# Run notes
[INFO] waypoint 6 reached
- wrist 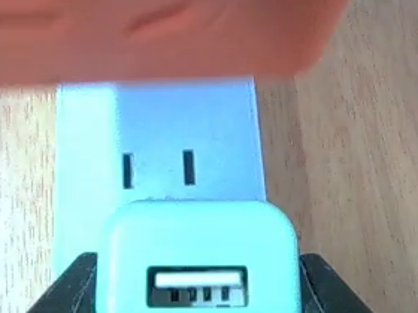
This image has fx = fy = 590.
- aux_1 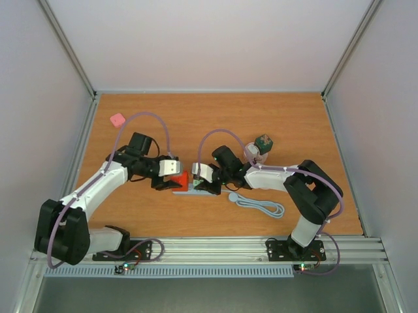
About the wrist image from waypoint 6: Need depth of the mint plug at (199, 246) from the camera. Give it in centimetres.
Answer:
7.5 cm
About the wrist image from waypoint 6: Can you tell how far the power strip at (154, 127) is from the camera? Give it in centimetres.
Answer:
12.5 cm
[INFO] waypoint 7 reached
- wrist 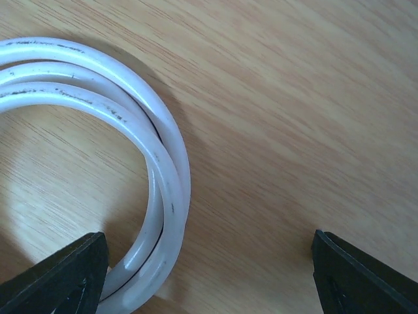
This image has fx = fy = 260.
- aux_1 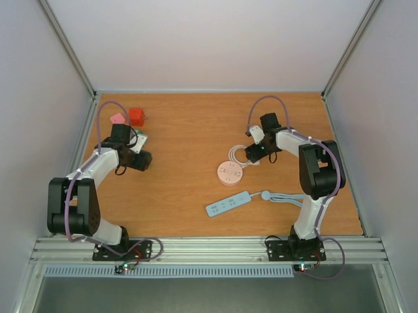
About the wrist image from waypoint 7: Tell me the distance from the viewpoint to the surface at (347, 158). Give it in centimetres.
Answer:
9.5 cm
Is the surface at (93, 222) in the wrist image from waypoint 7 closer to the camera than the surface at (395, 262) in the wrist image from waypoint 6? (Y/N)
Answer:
Y
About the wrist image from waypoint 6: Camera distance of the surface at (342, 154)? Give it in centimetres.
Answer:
15.5 cm
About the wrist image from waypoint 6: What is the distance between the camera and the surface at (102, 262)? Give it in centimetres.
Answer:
7.5 cm
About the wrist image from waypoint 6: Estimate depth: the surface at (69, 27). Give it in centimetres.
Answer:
6.1 cm
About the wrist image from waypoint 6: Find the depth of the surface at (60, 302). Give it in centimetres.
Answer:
7.5 cm
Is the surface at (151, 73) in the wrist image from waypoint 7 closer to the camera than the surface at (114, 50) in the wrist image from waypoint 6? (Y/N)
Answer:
N
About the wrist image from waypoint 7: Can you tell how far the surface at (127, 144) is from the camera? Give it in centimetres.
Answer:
9.6 cm
